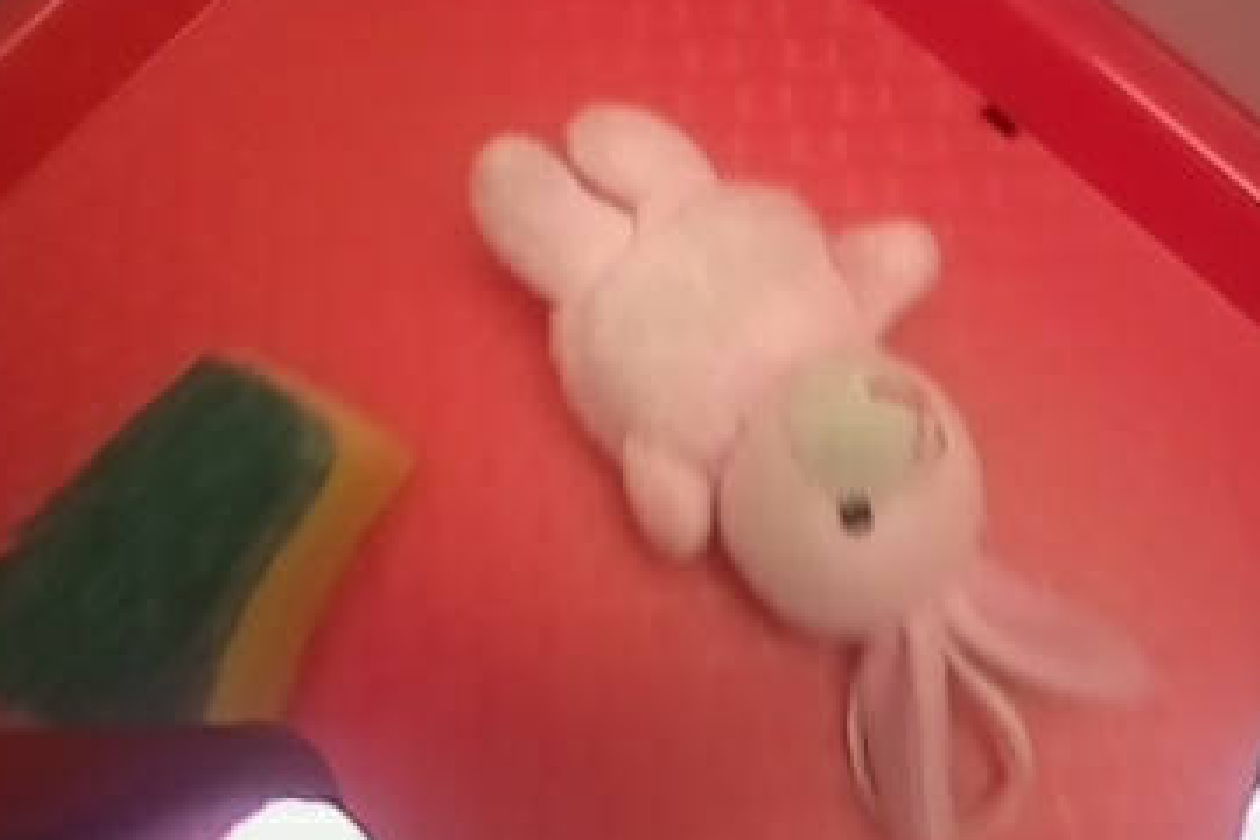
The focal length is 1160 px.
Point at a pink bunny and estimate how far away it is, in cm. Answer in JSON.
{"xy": [729, 372], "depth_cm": 15.3}
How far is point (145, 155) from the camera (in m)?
0.188
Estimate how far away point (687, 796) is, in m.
0.169
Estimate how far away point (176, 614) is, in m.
0.144
